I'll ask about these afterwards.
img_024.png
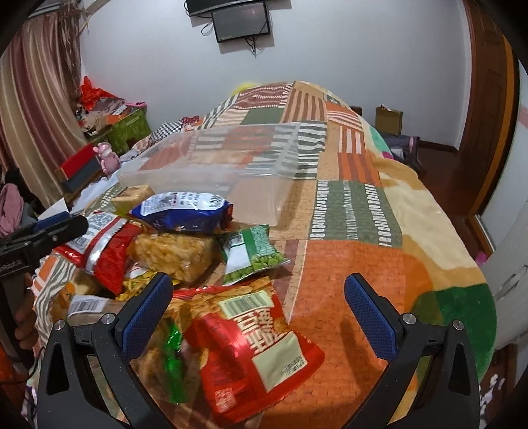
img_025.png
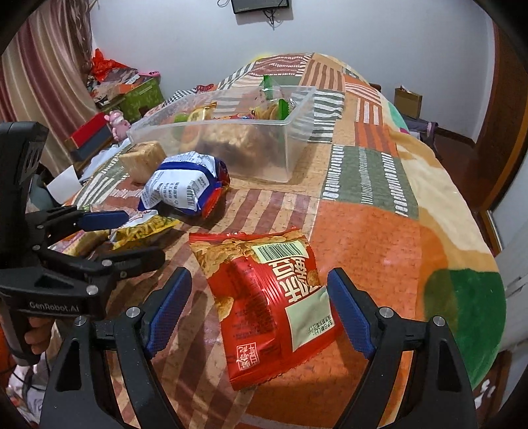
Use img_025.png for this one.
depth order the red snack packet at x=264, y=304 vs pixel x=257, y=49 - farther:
Pixel x=257, y=49.
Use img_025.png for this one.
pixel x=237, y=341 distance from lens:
91 mm.
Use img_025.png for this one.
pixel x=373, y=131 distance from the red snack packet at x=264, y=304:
327 mm.
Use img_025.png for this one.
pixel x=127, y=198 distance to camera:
245 mm.
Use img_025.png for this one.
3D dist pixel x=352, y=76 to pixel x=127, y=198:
789 mm.
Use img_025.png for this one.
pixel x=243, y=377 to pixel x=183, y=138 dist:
244 mm.
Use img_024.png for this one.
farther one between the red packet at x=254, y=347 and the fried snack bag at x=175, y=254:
The fried snack bag.
